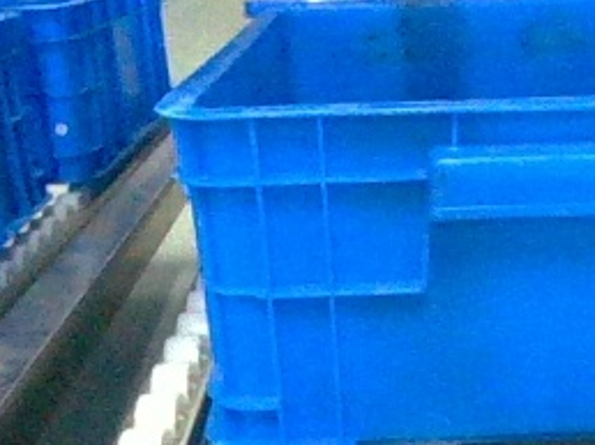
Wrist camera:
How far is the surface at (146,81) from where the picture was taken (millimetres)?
Roughly 1120 mm.
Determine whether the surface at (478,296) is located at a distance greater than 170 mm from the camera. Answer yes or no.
yes
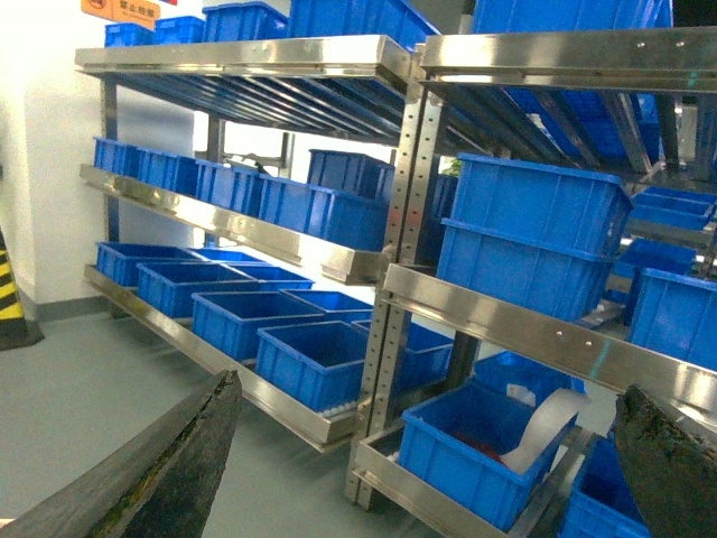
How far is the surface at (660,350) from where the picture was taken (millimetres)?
Roughly 853 mm.
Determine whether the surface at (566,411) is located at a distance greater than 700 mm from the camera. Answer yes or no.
yes
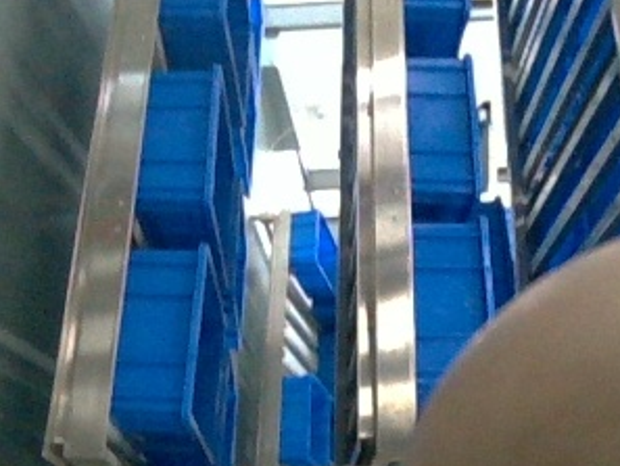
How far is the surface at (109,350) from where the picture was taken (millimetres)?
Roughly 1571 mm.
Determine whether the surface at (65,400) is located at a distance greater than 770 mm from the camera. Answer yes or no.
yes
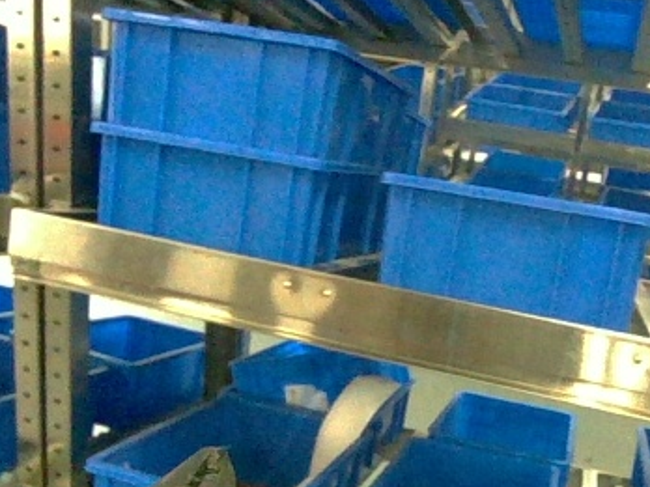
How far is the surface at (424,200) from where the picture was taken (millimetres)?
Roughly 982 mm.
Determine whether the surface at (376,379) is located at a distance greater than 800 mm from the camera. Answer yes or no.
yes
